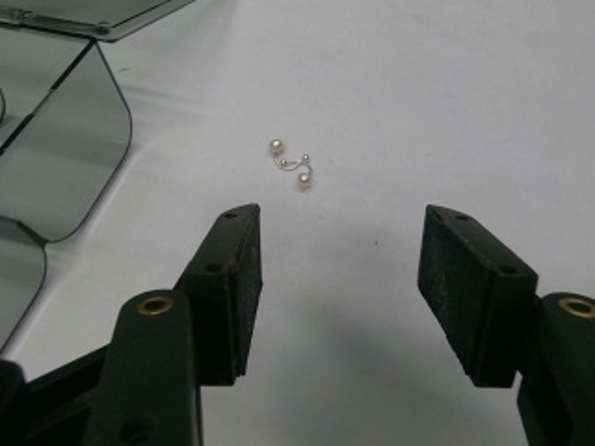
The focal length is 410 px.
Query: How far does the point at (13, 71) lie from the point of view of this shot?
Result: 190 mm
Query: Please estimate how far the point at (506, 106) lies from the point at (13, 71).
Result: 225 mm
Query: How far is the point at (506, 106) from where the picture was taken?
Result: 174 mm
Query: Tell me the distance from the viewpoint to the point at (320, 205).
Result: 151 mm
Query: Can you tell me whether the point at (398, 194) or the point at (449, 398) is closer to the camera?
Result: The point at (449, 398)
